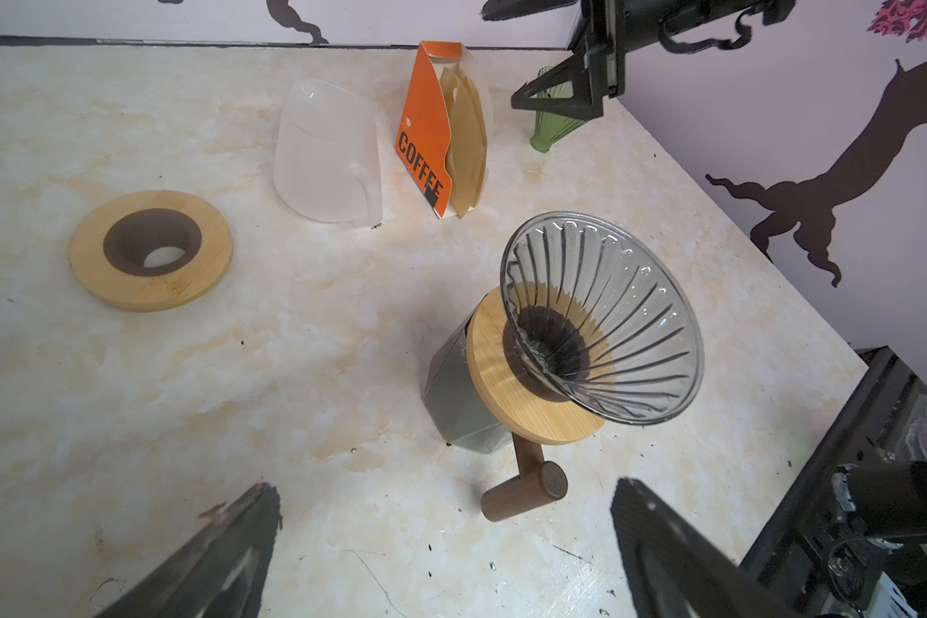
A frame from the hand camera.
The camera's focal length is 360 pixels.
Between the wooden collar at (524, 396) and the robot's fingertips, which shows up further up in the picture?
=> The wooden collar at (524, 396).
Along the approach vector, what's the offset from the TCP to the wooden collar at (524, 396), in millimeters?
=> ~96 mm.
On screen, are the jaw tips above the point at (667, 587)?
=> Yes.
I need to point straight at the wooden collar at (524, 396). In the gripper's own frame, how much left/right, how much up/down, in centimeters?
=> Right: 4.8 cm, down: 4.7 cm.
